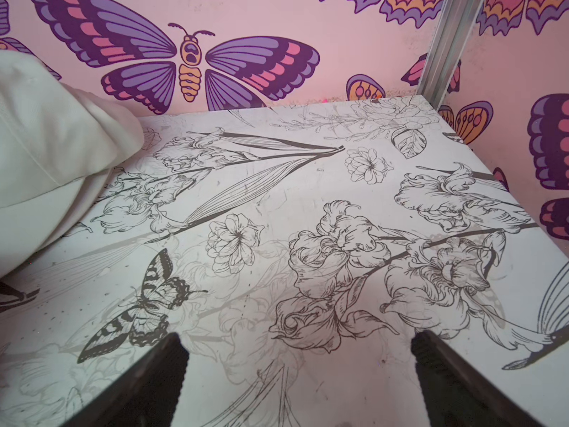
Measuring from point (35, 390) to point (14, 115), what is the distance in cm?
20.2

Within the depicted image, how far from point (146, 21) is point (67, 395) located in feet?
1.317

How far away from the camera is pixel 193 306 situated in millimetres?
198

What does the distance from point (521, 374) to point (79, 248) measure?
1.218ft

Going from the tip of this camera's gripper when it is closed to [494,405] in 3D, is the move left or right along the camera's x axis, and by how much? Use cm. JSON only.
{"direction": "right", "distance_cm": 4.7}

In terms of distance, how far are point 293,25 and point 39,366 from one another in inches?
17.18

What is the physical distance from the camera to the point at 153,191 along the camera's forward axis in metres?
0.286

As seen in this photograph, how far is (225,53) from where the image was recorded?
1.210 ft

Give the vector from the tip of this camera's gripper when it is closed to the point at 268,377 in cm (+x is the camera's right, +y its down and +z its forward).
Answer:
(-1.7, 5.3, 6.7)

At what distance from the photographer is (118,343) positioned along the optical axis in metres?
0.185

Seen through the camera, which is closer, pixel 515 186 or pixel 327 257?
pixel 327 257

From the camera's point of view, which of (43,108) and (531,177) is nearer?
(43,108)

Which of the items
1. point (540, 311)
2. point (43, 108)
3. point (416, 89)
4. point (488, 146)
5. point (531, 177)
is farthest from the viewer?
point (416, 89)

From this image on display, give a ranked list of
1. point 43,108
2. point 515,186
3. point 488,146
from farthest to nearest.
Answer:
point 488,146 → point 515,186 → point 43,108

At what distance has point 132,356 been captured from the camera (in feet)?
0.587

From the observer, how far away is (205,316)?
192mm

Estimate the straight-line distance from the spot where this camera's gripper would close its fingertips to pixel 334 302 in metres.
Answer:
0.101

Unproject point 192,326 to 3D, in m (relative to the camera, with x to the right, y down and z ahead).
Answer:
(-0.069, 0.080, 0.188)

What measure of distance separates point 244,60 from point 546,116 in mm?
393

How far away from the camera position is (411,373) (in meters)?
0.156

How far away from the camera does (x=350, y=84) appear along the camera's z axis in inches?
16.03

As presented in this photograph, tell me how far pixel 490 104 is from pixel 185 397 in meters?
0.450

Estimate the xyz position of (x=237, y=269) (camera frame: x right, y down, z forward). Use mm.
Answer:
(-41, 46, 215)

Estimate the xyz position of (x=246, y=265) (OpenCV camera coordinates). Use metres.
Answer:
(-0.033, 0.043, 0.216)

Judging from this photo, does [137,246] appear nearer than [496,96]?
Yes

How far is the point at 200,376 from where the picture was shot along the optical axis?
16.7 centimetres

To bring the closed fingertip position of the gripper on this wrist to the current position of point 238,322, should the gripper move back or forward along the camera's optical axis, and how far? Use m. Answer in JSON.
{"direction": "forward", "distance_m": 0.091}
